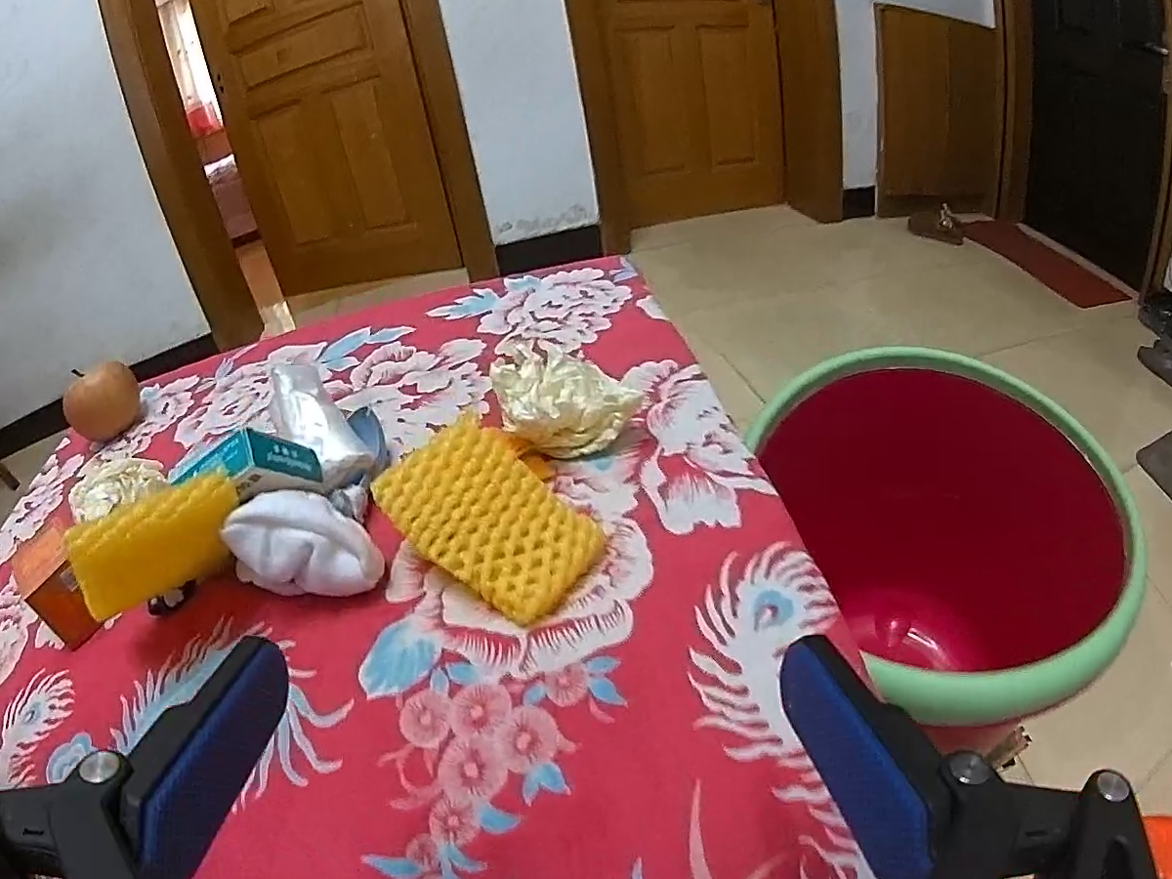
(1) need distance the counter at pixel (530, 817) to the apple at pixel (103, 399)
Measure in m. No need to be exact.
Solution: In the real scene, the counter at pixel (530, 817) and the apple at pixel (103, 399) are separated by 0.45 m, point to point.
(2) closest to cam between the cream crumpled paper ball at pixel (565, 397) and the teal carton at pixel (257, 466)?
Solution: Of the cream crumpled paper ball at pixel (565, 397) and the teal carton at pixel (257, 466), the shallower in depth is the teal carton.
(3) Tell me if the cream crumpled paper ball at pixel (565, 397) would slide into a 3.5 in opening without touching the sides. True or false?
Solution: true
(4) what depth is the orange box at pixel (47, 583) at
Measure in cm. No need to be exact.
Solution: From the lens, the orange box at pixel (47, 583) is about 22 cm away.
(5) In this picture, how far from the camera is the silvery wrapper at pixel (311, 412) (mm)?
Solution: The distance between the lens and the silvery wrapper at pixel (311, 412) is 285 mm.
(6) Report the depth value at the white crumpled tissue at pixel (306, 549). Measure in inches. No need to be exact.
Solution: Measured from the camera, the white crumpled tissue at pixel (306, 549) is 9 in away.
